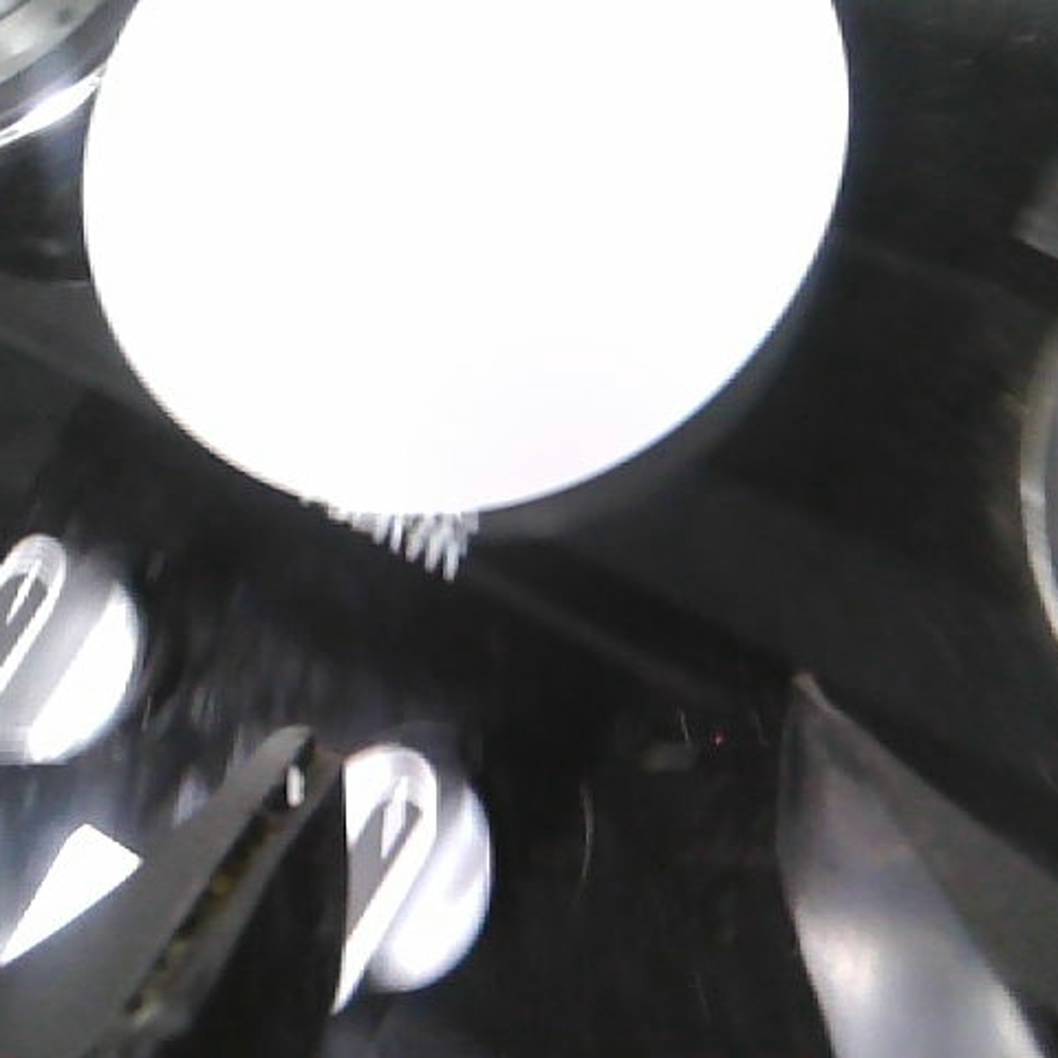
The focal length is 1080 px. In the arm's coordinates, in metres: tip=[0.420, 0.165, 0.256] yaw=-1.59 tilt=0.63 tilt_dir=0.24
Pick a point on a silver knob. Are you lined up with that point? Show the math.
Silver knob: at (402, 862)
Spot straight below the gripper: (669, 787)
Offset right in the picture ≈ -0.048 m
Offset up in the picture ≈ -0.013 m
Picture right, in the arm's axes = (cos(yaw), sin(yaw)) = (cos(-1.59), sin(-1.59)) = (-0.019, -1.000)
Picture up, in the arm's axes = (-sin(yaw), cos(yaw)) = (1.000, -0.019)
Move = offset right · picture right + offset up · picture up = -0.048 · (-0.019, -1.000) + (-0.013) · (1.000, -0.019) = (-0.012, 0.048) m
Goal = tip + move = (0.420, 0.165) + (-0.012, 0.048) = (0.408, 0.213) m
Length of the move = √((-0.012)² + 0.048²) = 0.049 m
Lined up (within 0.02 m)? 0.049 ≥ 0.02, so no
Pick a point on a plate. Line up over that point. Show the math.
Plate: at (468, 232)
Spot straight below the gripper: (669, 787)
Offset right in the picture ≈ -0.042 m
Offset up in the picture ≈ 0.132 m
Picture right, in the arm's axes = (cos(yaw), sin(yaw)) = (cos(-1.59), sin(-1.59)) = (-0.019, -1.000)
Picture up, in the arm's axes = (-sin(yaw), cos(yaw)) = (1.000, -0.019)
Move = offset right · picture right + offset up · picture up = -0.042 · (-0.019, -1.000) + 0.132 · (1.000, -0.019) = (0.133, 0.039) m
Goal = tip + move = (0.420, 0.165) + (0.133, 0.039) = (0.553, 0.204) m
Length of the move = √(0.133² + 0.039²) = 0.139 m
Lined up already (within 0.02 m)? 0.139 ≥ 0.02, so no
